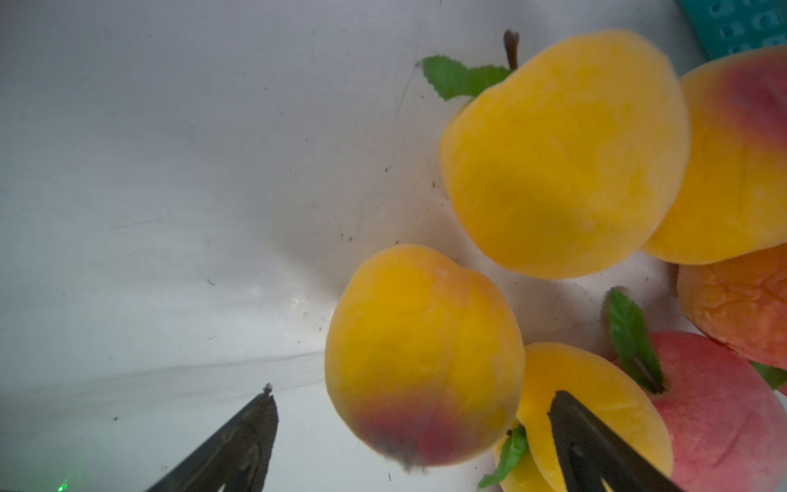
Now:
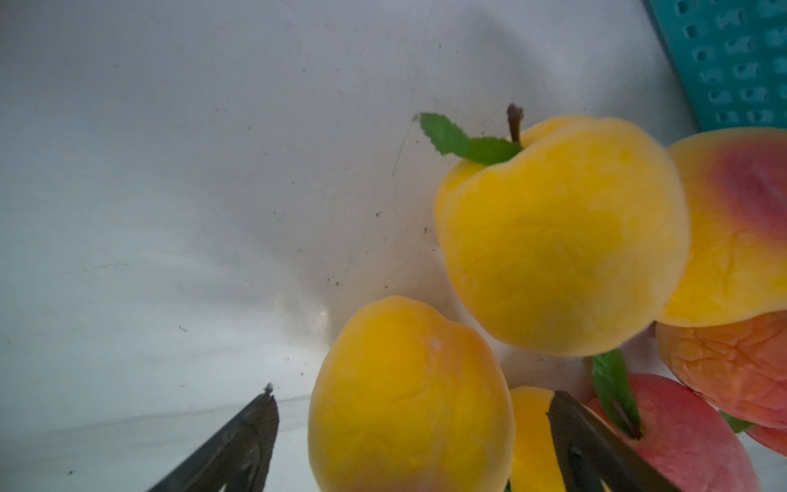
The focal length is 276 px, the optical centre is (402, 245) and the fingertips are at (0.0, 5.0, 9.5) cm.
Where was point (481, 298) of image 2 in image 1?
[483, 213]
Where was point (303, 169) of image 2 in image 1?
[314, 127]
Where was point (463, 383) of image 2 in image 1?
[470, 307]
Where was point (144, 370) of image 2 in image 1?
[177, 323]
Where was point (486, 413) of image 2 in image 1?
[495, 331]
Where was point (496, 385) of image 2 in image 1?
[505, 313]
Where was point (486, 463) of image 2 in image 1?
[495, 377]
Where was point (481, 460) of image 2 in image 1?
[489, 372]
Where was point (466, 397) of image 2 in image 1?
[473, 317]
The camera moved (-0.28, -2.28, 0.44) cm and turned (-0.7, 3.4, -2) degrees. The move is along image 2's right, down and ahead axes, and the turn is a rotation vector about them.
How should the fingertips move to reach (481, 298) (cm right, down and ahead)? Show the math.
In image 1: (483, 213)
Lens distortion: small
With the camera's turn undone = (483, 213) rotated by (0.7, -3.4, 2) degrees = (467, 213)
Disparity in y = 213 - 298 = -85 px
Pixels from centre = 213 - 245 = -32 px
Depth = (focal length × move down - pixels from centre × move ahead) / disparity = (276 × (-2.28) - (-32) × 0.44) / (-85) = (-629.28 - (-14.08)) / (-85) = -615.2 / (-85) = 7.2 cm
Right of the camera = (x - centre x) × depth / focal length = (481 - 402) × 7.2 / 276 = 2.1 cm
Down from the camera = (y - centre y) × depth / focal length = (298 - 245) × 7.2 / 276 = 1.4 cm
Offset = (right, down, depth) - fingertips = (2.1, 1.4, 7.2) - (0.0, 5.0, 9.5) = (2.1, -3.6, -2.3) cm
Between the fingers? no
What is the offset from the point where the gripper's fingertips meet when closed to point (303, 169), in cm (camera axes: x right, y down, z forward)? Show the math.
In image 1: (314, 127)
Lens distortion: small
With the camera's turn undone = (314, 127) rotated by (0.7, -3.4, 2) degrees = (299, 117)
Disparity in y = 117 - 169 = -52 px
Pixels from centre = 117 - 245 = -128 px
Depth = (focal length × move down - pixels from centre × move ahead) / disparity = (276 × (-2.28) - (-128) × 0.44) / (-52) = (-629.28 - (-56.32)) / (-52) = -572.96 / (-52) = 11.0 cm
Right of the camera ≈ -4.0 cm
Down from the camera ≈ -2.8 cm
Offset = (right, down, depth) - fingertips = (-4.0, -2.8, 11.0) - (0.0, 5.0, 9.5) = (-4.0, -7.8, 1.5) cm
Between the fingers? no
